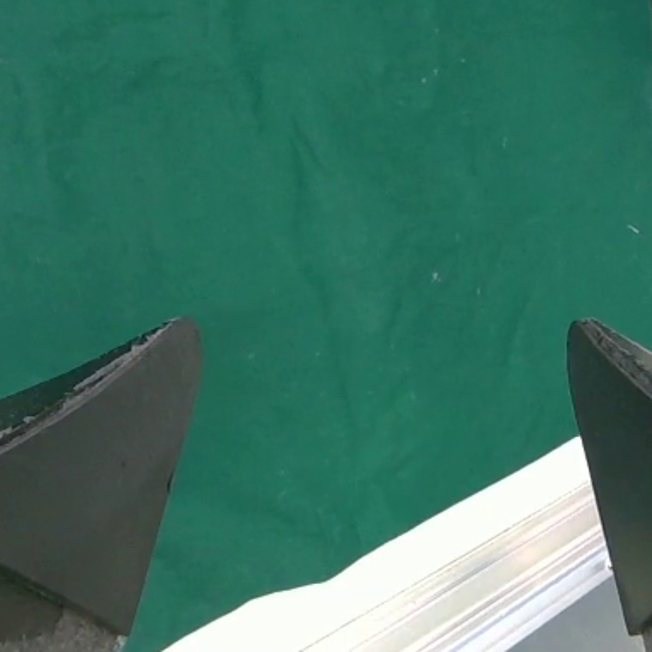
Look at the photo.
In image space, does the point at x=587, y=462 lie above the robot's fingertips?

nope

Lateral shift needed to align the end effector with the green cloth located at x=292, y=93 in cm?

left: 5.9cm

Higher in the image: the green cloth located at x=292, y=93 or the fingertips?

the green cloth located at x=292, y=93

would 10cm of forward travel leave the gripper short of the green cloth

yep

